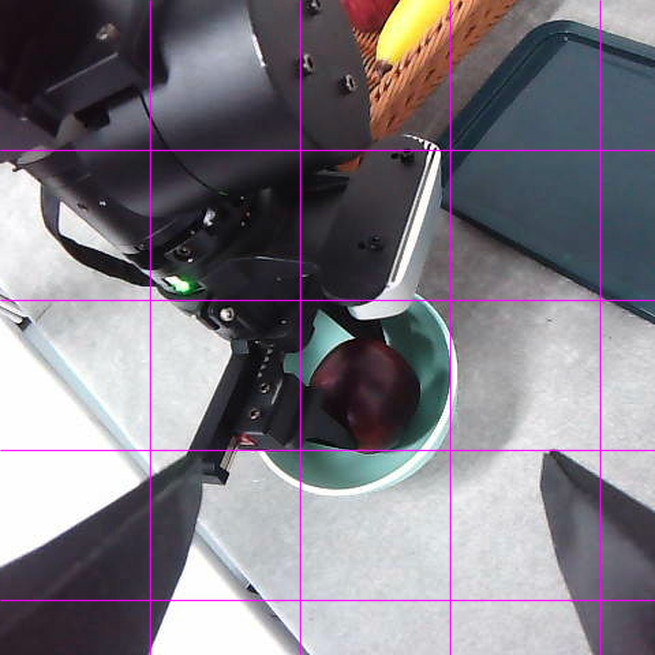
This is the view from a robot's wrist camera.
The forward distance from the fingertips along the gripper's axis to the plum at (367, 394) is sixteen centimetres.
